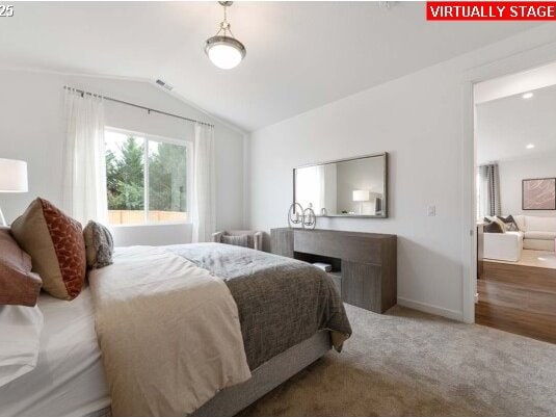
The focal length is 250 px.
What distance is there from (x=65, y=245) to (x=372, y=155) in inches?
114

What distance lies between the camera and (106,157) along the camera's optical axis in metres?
3.40

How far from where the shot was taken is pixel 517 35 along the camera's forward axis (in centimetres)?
207

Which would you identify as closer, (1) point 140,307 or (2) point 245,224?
(1) point 140,307

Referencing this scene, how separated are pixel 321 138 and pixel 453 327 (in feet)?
8.60

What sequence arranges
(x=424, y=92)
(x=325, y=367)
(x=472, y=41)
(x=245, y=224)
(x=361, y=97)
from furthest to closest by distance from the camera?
(x=245, y=224) > (x=361, y=97) > (x=424, y=92) > (x=472, y=41) > (x=325, y=367)

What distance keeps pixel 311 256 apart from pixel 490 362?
6.80 ft

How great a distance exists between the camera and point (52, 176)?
299 cm

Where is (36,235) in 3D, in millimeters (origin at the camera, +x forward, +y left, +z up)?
(1093, 1056, -119)

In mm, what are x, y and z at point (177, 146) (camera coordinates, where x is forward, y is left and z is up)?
(4088, 1648, 1021)

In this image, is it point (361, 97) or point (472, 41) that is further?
point (361, 97)

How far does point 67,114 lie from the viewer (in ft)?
9.99

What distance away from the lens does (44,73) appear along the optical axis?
9.70 feet

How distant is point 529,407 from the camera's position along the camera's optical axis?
1322mm

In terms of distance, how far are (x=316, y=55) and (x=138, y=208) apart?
3128mm

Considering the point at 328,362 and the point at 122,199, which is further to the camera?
the point at 122,199

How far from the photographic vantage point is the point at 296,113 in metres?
3.86

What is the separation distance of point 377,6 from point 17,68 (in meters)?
3.82

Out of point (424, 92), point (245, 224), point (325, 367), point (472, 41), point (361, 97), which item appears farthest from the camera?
point (245, 224)

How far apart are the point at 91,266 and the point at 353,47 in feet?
9.38

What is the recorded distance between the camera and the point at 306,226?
148 inches

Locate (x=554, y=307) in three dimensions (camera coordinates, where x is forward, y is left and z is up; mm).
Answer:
(2581, -2859, -1020)

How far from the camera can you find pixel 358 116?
3.12 m
